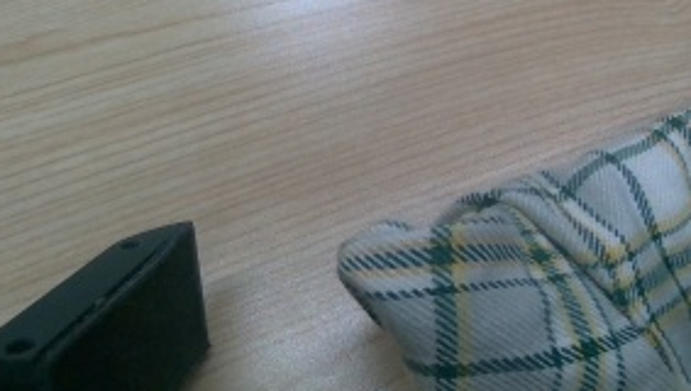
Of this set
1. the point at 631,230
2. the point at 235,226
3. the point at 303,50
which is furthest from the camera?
the point at 303,50

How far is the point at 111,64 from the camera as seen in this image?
13.4cm

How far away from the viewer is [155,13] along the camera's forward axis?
0.464 feet

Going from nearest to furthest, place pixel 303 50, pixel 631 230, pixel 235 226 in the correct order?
pixel 631 230, pixel 235 226, pixel 303 50

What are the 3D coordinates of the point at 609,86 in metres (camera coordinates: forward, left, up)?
(0.121, -0.063, 0.026)

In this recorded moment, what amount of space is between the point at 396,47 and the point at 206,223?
0.06 m

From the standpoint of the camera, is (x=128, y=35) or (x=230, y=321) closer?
(x=230, y=321)

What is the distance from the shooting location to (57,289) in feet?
0.23

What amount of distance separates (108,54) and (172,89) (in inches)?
0.79

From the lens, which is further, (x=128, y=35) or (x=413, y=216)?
(x=128, y=35)

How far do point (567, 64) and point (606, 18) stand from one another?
0.068 feet

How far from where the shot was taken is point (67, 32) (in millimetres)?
140

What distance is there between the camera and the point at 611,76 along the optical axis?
122 mm

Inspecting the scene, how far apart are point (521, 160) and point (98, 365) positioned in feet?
0.28

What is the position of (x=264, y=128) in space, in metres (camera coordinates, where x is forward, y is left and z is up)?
(0.122, 0.017, 0.015)

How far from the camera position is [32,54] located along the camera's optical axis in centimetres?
13.7

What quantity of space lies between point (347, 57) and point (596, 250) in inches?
3.00

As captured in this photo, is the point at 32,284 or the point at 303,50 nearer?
the point at 32,284

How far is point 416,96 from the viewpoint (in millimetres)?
123

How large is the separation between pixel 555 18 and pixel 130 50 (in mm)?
106

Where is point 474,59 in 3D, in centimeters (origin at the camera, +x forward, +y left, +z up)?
(12.7, -3.2, 3.3)

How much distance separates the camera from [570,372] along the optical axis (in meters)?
0.07

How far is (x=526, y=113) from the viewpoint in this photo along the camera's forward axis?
0.389 ft
